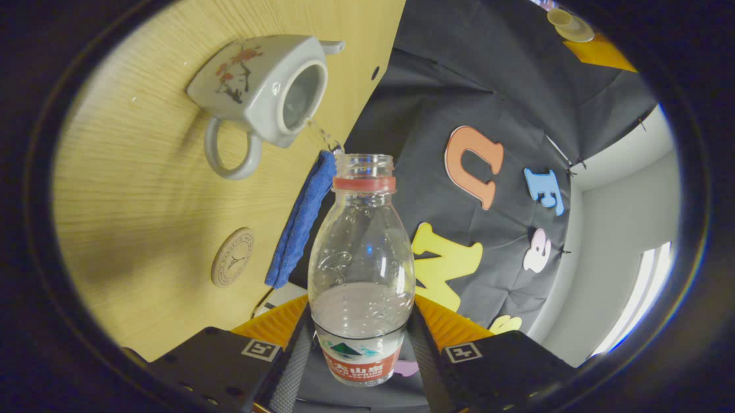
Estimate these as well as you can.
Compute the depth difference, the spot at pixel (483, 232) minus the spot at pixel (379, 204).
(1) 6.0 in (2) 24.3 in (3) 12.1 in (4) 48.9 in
(2) 24.3 in

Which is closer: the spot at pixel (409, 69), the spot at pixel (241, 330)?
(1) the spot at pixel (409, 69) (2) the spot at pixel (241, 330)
(2) the spot at pixel (241, 330)

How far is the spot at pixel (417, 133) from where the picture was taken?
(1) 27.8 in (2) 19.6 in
(1) 27.8 in

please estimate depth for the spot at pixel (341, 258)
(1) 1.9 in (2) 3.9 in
(2) 3.9 in

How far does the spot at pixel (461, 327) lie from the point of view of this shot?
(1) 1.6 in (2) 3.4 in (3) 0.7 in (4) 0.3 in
(2) 3.4 in

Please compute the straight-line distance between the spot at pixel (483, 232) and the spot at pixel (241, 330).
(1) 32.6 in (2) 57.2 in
(1) 32.6 in

